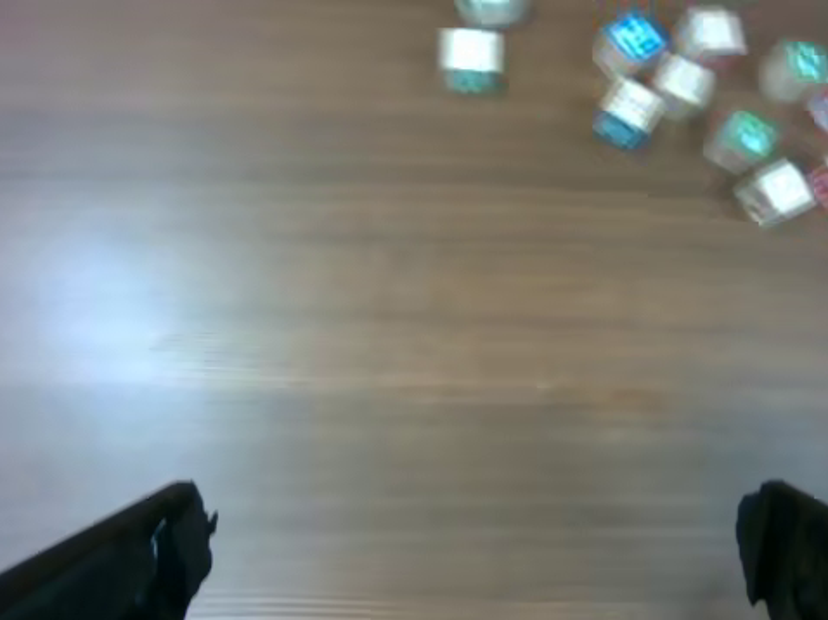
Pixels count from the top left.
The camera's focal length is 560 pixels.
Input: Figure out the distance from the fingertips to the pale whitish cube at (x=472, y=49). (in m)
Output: 0.360 metres.
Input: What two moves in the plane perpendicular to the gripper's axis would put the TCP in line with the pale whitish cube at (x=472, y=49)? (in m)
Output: 0.008 metres left, 0.066 metres up.
